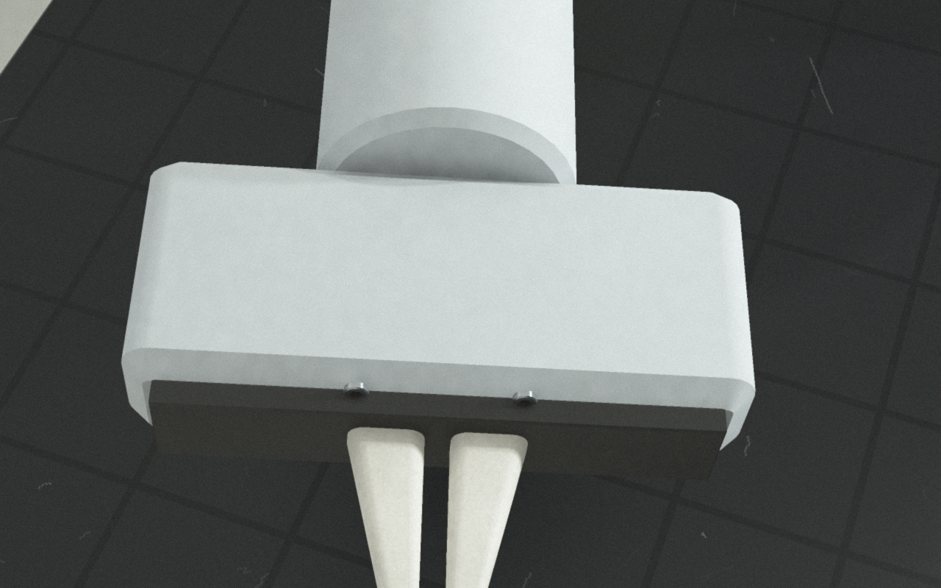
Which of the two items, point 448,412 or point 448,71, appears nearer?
point 448,412

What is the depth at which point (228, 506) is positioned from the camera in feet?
1.823

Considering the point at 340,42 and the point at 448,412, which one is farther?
the point at 340,42

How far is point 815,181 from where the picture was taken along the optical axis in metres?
0.633

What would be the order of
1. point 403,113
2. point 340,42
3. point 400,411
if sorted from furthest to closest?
point 340,42
point 403,113
point 400,411

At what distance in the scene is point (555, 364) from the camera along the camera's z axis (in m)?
0.339

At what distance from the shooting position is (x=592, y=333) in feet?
1.128

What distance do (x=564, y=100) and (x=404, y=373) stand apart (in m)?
0.079

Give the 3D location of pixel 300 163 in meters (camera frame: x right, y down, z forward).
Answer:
(-0.065, -0.050, 0.638)

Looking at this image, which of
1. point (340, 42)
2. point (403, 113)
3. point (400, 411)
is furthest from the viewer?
point (340, 42)

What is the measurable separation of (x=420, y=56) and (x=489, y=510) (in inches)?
3.98

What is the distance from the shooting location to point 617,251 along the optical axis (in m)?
0.356

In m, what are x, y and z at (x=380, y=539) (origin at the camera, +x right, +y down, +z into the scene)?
(-0.017, 0.048, 0.326)

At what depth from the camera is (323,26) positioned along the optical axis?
0.678m

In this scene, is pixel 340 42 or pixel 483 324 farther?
pixel 340 42

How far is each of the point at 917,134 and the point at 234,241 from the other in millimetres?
373

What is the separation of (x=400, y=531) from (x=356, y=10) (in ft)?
0.409

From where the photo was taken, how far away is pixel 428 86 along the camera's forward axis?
358mm

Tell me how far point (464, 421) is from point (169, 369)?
6.0cm

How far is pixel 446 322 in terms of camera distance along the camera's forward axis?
34.3cm

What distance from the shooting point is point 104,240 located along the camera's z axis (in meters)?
0.617

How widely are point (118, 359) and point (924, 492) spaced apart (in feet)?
0.917

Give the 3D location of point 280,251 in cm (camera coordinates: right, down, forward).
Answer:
(-4.0, -0.9, 35.0)
